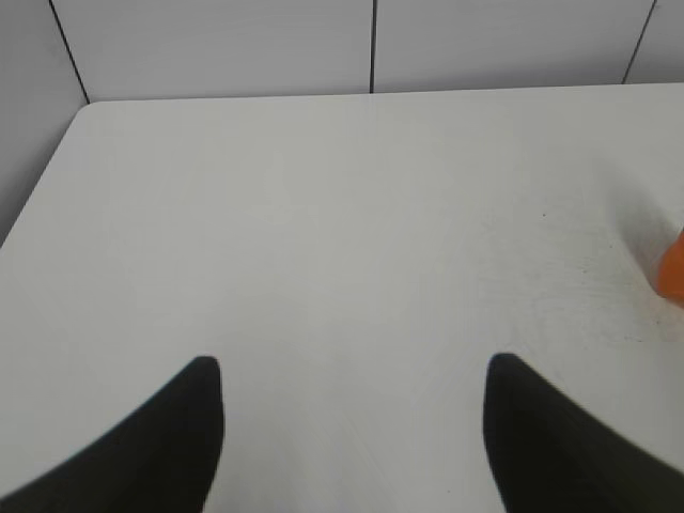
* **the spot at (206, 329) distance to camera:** 44 centimetres
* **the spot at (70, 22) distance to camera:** 67 centimetres
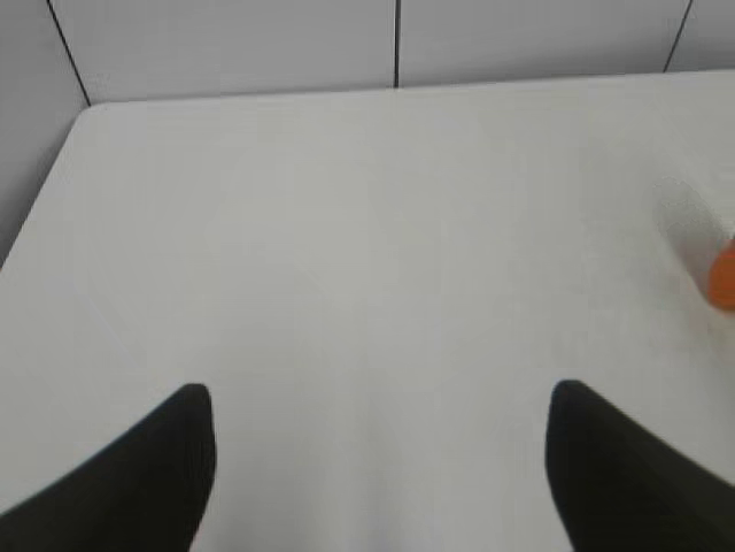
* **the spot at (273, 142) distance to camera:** 66 centimetres
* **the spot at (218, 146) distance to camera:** 65 centimetres
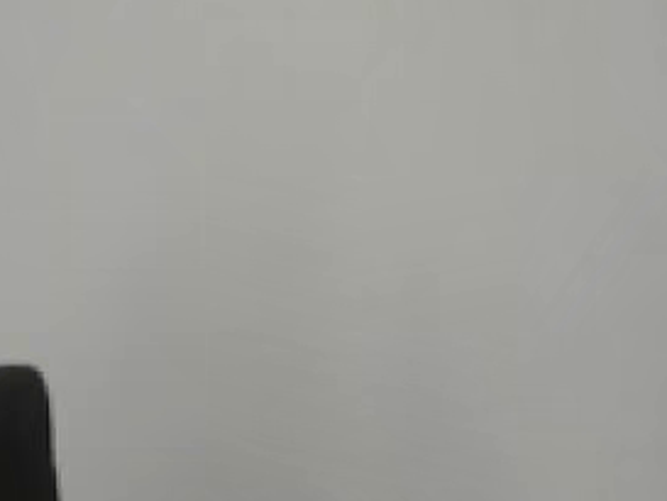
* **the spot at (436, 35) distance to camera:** 55 centimetres
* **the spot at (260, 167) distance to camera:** 50 centimetres
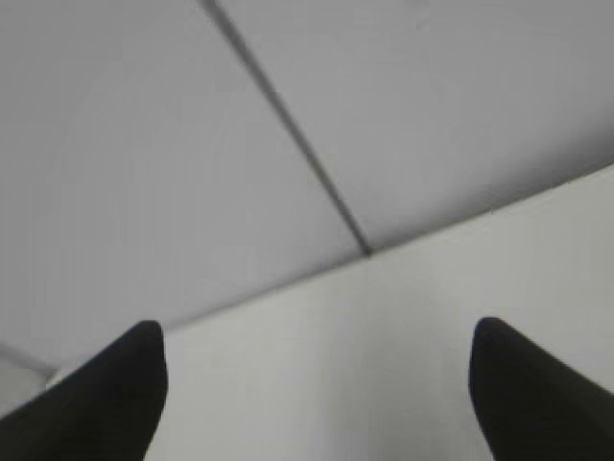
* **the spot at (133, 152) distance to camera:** 37 centimetres
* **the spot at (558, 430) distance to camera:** 8 centimetres
